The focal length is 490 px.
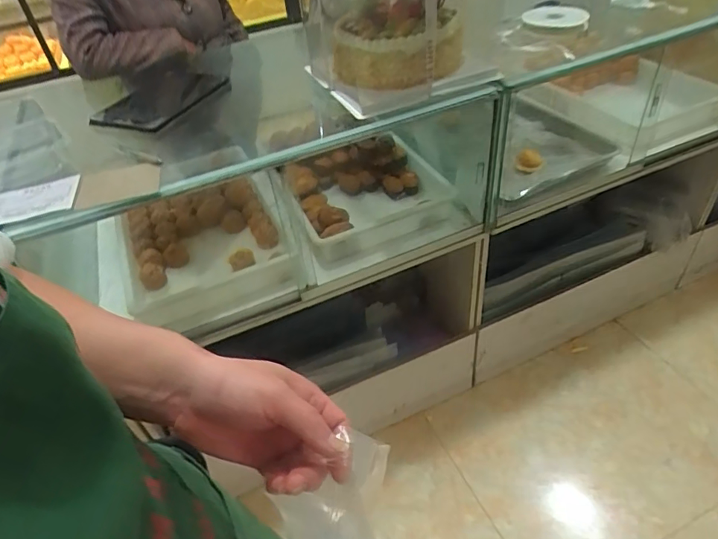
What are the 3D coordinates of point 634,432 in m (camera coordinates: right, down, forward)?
(0.814, 0.481, 1.457)

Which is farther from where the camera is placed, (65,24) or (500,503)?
(500,503)

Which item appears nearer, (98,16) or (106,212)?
(106,212)

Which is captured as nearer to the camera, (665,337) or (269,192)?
(269,192)

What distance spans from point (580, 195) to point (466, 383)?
26.98 inches

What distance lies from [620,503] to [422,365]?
632 mm

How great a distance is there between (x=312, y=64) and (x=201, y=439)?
0.906 meters

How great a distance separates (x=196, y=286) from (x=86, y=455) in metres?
0.922

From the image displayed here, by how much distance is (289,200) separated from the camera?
3.777ft

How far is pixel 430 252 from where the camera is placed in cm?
115.2

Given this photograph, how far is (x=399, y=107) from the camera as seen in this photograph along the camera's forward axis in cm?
92.0

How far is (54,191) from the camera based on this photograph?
81.4 centimetres

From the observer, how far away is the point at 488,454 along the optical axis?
1.471m

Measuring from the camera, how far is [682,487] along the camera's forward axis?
1.310 m

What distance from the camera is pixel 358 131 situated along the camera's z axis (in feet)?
2.947

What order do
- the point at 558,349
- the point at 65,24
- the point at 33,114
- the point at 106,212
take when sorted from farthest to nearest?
the point at 558,349 → the point at 65,24 → the point at 33,114 → the point at 106,212

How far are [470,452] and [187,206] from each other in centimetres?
109.7

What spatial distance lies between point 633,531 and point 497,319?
0.634m

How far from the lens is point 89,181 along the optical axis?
0.915m

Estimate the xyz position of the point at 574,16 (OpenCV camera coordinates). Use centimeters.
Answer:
(52.1, -61.1, 119.0)

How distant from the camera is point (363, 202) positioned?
1.386 metres

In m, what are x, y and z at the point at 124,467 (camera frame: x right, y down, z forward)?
(-0.125, 0.106, 0.263)

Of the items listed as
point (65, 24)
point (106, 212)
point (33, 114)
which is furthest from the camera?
point (65, 24)
